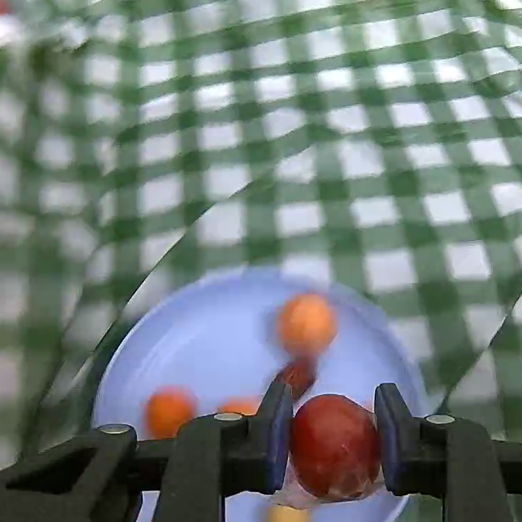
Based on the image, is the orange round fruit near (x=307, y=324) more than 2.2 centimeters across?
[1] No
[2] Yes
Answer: [2] Yes
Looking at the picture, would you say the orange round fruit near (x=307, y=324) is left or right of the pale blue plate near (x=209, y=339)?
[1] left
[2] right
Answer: [2] right
